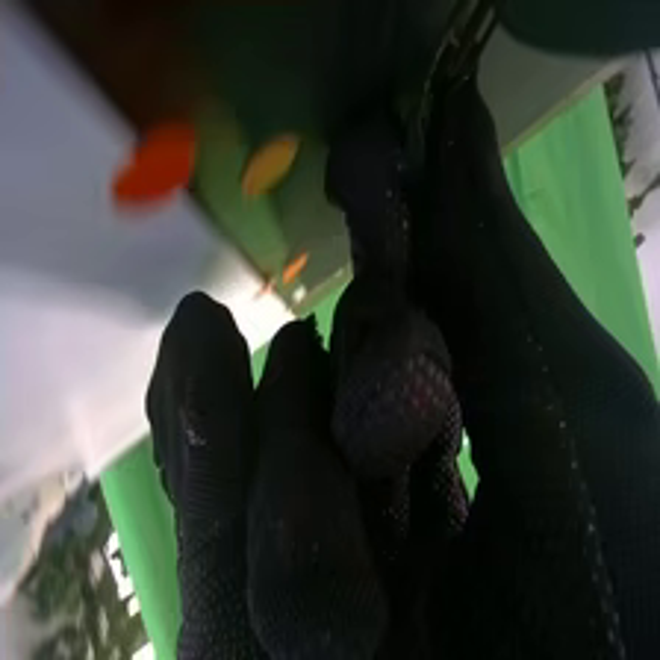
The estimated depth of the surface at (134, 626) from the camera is 262.7 centimetres.
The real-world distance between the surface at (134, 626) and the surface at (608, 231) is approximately 331.6 centimetres.
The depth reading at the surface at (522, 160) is 117.3 centimetres.
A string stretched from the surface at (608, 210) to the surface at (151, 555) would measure 179.5 centimetres.
